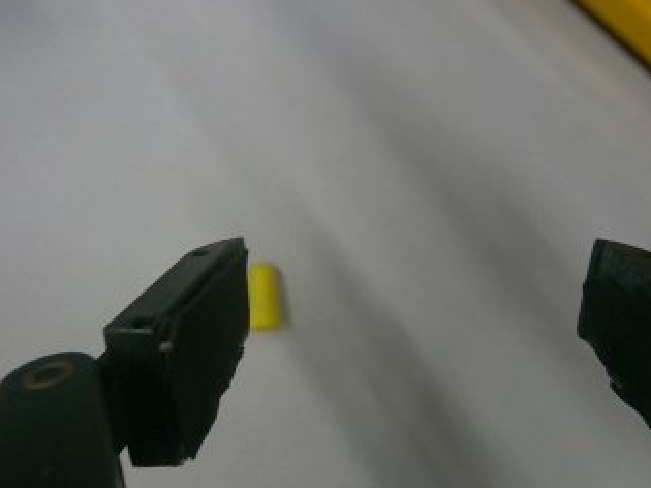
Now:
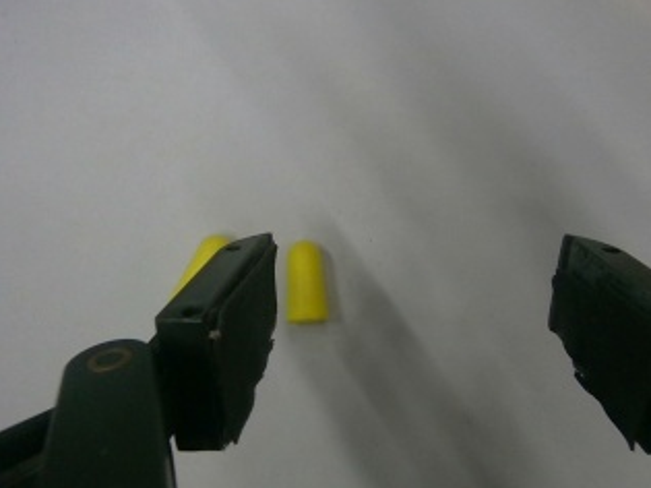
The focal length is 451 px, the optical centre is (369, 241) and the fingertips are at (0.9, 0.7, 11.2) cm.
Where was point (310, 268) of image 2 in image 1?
[264, 283]
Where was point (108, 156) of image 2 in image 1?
[96, 193]
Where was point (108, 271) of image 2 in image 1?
[95, 291]
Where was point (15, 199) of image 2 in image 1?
[13, 231]
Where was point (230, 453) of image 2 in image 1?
[190, 467]
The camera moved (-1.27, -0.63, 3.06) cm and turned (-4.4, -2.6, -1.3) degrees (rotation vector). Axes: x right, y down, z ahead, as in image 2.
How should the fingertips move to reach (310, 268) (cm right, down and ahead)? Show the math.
Match in image 1: (264, 283)
Lens distortion: small
With the camera's turn undone = (264, 283) rotated by (4.4, 2.6, 1.3) degrees = (285, 246)
Parallax in x = 285 - 310 = -25 px
Pixels from centre = 285 - 369 = -84 px
Depth = (focal length * move right - pixels from centre * move ahead) / parallax = (451 * (-1.27) - (-84) * 3.06) / (-25) = (-572.77 - (-257.04)) / (-25) = -315.73 / (-25) = 12.6 cm
Right of the camera = (x - centre x) * depth / focal length = (310 - 369) * 12.6 / 451 = -1.6 cm
Down from the camera = (y - centre y) * depth / focal length = (268 - 241) * 12.6 / 451 = 0.8 cm
From the fingertips = (right, down, depth) - fingertips = (-1.6, 0.8, 12.6) - (0.9, 0.7, 11.2) = (-2.5, 0.1, 1.4) cm
Would the fingertips close on that exact spot? maybe
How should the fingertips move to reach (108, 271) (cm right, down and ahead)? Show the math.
Match in image 1: (95, 291)
Lens distortion: small
With the camera's turn undone = (95, 291) rotated by (4.4, 2.6, 1.3) degrees = (123, 250)
Parallax in y = 250 - 271 = -21 px
Pixels from centre = 250 - 241 = 9 px
Depth = (focal length * move down - pixels from centre * move ahead) / parallax = (451 * (-0.63) - 9 * 3.06) / (-21) = (-284.13 - 27.54) / (-21) = -311.67 / (-21) = 14.8 cm
Right of the camera = (x - centre x) * depth / focal length = (108 - 369) * 14.8 / 451 = -8.6 cm
Down from the camera = (y - centre y) * depth / focal length = (271 - 241) * 14.8 / 451 = 1.0 cm
From the fingertips = (right, down, depth) - fingertips = (-8.6, 1.0, 14.8) - (0.9, 0.7, 11.2) = (-9.5, 0.3, 3.6) cm
Would the fingertips close on that exact spot? no
